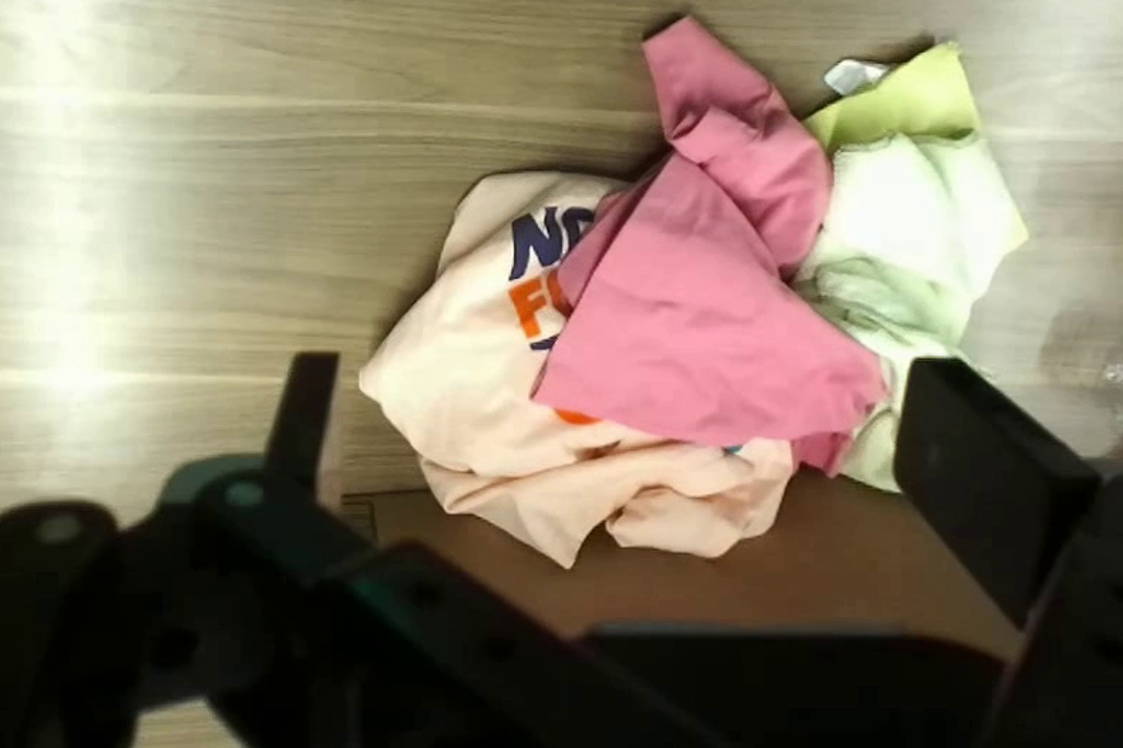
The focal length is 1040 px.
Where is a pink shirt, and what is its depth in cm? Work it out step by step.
Position in the image: (698, 357)
Edge pixels: (692, 439), (785, 105)
Size in pixels = sqrt((785 - 692)**2 + (439 - 105)**2) = 347 px
Real size ~ 19.4 cm
Depth = focal length * real size / size in pixels = 1040 * 19.4 / 347 = 58.1 cm
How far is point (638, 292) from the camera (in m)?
0.56
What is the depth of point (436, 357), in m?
0.59
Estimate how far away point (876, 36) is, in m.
0.59
